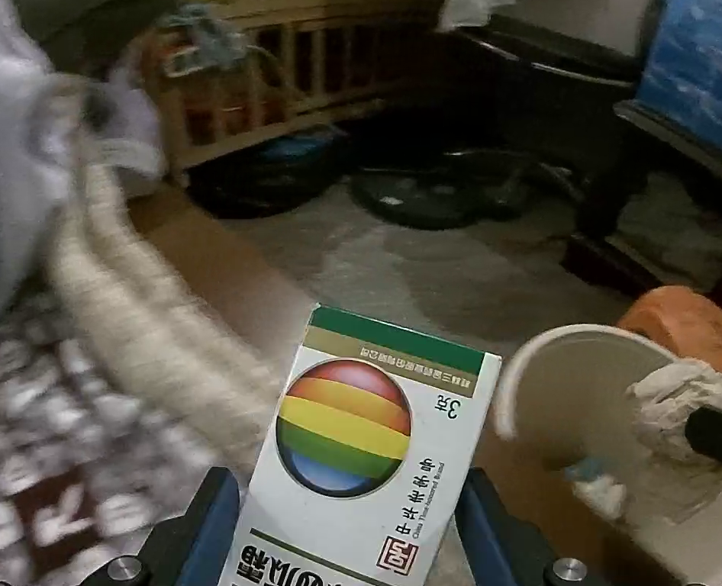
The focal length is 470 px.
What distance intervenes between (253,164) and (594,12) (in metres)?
0.894

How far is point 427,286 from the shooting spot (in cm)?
98.6

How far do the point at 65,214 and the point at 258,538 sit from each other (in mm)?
240

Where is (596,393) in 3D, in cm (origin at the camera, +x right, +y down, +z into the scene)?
(24.5, 9.6, 43.7)

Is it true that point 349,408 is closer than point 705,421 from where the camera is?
Yes

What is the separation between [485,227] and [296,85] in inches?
22.72

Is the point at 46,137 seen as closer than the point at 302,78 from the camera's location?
Yes

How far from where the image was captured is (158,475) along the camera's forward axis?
0.630ft

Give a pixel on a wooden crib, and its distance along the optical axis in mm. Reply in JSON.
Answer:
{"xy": [268, 59], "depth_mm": 914}

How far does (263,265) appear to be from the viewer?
31.3 centimetres

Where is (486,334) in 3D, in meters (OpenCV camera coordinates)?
(0.245, 0.077, 0.896)

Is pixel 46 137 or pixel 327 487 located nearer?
pixel 327 487

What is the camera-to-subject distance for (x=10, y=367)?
238 millimetres

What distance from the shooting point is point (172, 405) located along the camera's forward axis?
0.191 metres

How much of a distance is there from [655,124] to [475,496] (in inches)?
36.91

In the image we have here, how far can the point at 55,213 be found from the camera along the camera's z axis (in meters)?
0.234

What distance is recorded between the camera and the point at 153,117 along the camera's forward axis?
0.357m

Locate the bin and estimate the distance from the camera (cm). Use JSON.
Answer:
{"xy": [565, 378], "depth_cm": 41.7}

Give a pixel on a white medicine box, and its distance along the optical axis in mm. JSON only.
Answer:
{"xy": [352, 510], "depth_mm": 95}

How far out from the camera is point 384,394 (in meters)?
0.104
